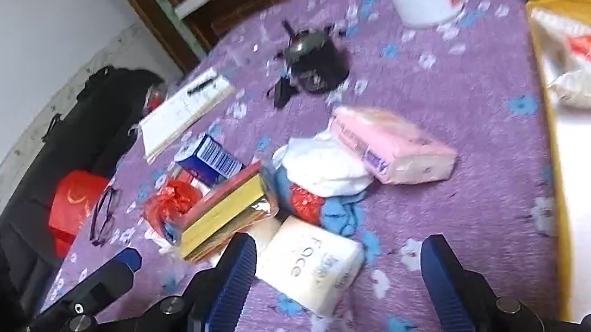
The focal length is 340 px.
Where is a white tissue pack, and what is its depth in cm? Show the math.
Position in the image: (309, 263)
Edge pixels: (287, 296), (328, 231)
Apparent span = sqrt((328 - 287)^2 + (296 - 231)^2) = 77 px
Actual span: about 4.6 cm
Depth = focal length * actual span / apparent span = 340 * 4.6 / 77 = 20.3 cm
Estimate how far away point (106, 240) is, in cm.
37.9
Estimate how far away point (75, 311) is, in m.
0.12
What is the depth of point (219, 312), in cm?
7.9
